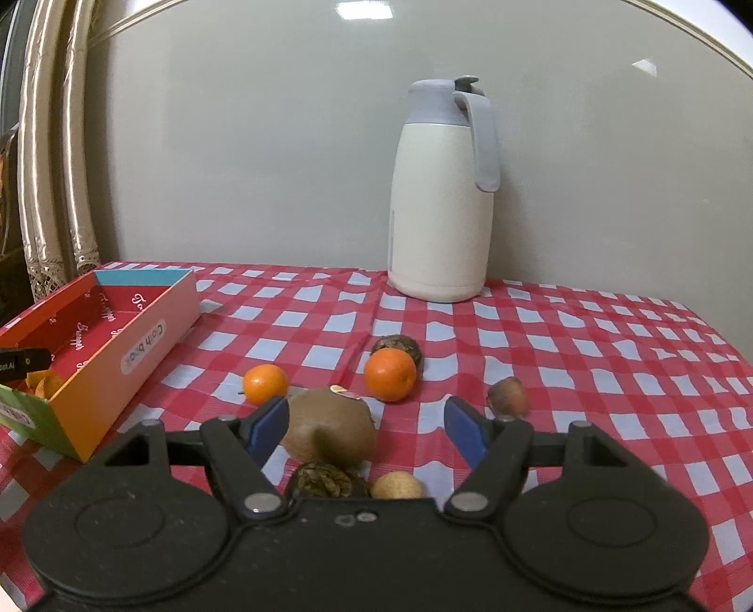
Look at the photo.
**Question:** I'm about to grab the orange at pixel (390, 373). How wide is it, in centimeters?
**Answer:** It measures about 3.8 cm.

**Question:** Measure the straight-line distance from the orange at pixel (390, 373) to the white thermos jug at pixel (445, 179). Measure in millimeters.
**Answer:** Looks like 227 mm.

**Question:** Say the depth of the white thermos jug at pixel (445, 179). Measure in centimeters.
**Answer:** Roughly 35.2 cm.

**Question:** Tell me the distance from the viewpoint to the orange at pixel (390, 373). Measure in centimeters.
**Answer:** Maybe 24.4 cm.

